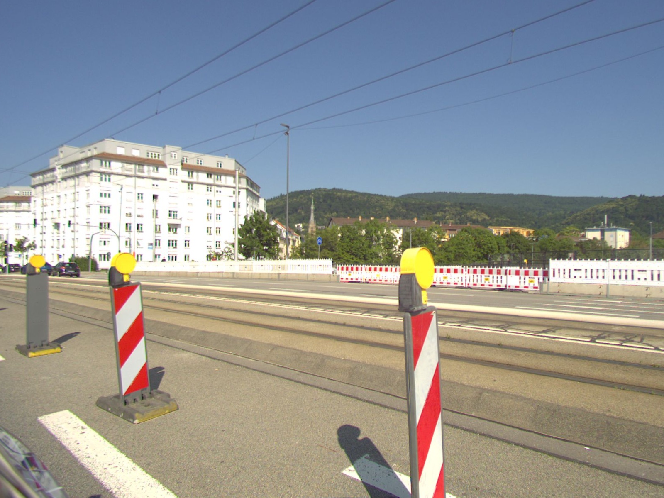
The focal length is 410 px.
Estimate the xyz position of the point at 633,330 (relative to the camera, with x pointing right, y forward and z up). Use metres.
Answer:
(5.02, 6.69, -1.33)

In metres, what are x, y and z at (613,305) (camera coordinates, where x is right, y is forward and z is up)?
(8.94, 12.79, -1.74)

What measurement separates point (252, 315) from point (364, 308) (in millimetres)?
2832

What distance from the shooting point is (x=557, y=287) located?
16.9m

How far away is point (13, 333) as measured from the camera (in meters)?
8.20

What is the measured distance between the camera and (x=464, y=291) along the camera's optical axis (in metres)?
19.2

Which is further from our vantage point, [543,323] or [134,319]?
[134,319]

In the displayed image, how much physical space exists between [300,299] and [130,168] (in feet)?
254

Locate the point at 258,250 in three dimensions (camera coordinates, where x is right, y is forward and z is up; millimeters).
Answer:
(-12453, 70911, -328)

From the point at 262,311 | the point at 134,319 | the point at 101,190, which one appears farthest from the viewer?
the point at 101,190

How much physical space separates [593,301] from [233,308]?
1216 centimetres

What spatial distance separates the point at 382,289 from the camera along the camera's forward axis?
2096cm

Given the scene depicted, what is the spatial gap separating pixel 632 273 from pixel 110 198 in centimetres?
8087

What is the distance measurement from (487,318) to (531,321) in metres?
0.85

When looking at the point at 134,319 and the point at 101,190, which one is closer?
the point at 134,319

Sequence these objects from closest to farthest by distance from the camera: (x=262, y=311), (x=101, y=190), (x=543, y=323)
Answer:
(x=543, y=323)
(x=262, y=311)
(x=101, y=190)

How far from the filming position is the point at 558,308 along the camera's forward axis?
1190 centimetres

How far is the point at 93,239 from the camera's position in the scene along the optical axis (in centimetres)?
7524

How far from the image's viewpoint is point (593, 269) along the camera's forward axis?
634 inches

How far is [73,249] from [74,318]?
267 ft

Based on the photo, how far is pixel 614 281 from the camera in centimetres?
1566

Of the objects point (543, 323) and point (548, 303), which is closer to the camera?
point (543, 323)

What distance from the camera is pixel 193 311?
9.84 m
